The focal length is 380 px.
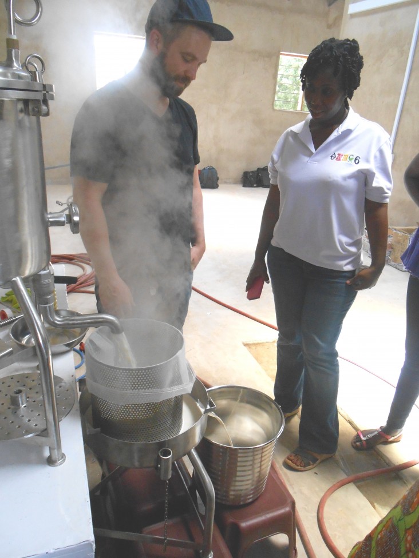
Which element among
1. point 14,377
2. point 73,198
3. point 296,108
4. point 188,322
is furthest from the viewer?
point 296,108

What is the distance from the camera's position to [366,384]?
7.09ft

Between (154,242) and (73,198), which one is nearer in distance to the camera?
(73,198)

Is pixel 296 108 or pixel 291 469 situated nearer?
pixel 291 469

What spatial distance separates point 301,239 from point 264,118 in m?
7.32

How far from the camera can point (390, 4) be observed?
4.32 m

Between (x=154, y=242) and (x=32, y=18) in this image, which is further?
(x=154, y=242)

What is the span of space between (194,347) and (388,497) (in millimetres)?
1269

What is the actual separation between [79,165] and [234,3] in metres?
7.39

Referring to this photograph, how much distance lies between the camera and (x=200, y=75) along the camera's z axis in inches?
283

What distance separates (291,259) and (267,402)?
550 millimetres

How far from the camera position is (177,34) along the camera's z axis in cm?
109

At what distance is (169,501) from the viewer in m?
1.12

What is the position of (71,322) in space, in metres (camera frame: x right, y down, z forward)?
(-0.26, 0.08, 0.72)

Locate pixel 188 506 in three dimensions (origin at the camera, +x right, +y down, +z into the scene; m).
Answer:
(-0.06, 0.67, 1.12)

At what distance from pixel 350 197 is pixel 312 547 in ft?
3.96

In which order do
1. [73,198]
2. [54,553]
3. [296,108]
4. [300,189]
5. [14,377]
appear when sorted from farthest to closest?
[296,108]
[300,189]
[73,198]
[14,377]
[54,553]

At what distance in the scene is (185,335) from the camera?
252cm

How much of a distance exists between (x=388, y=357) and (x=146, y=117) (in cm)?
210

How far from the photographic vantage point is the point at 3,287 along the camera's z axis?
0.65 m

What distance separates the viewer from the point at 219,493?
45.9 inches

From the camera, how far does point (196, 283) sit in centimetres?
335

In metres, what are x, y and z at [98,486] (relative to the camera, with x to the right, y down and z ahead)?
(-0.35, 0.65, 1.19)
